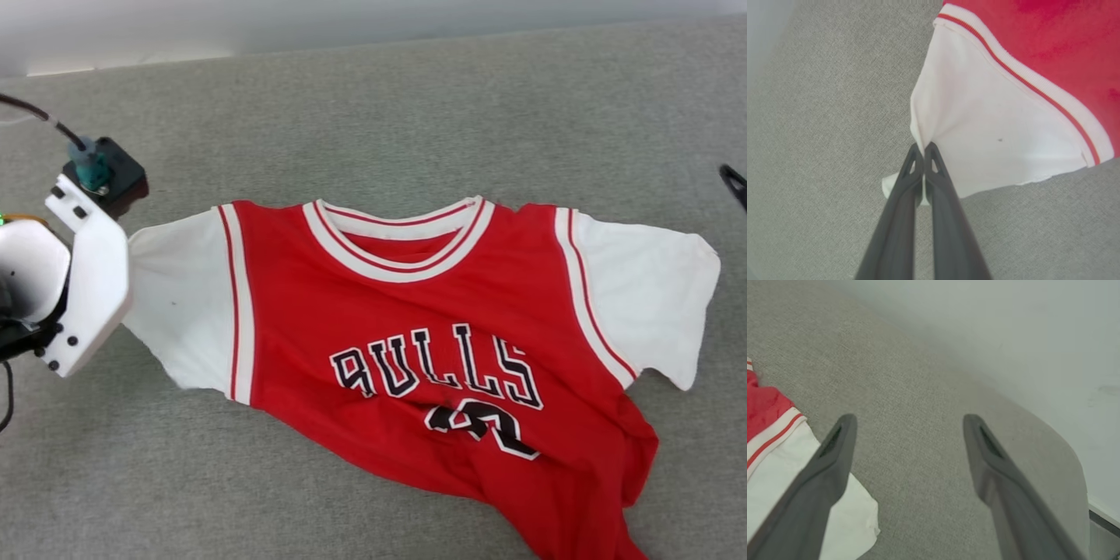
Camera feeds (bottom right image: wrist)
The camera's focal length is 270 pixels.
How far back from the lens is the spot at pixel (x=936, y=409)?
32.6 cm.
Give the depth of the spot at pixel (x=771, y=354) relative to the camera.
25.3 cm.
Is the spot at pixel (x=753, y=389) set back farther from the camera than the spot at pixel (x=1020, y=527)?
Yes.
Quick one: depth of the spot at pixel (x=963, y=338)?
54.6 cm.
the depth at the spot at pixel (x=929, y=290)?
49.2 cm.
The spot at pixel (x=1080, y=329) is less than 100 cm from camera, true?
Yes.
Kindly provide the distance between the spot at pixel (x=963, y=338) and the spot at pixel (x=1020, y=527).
51.7 cm.
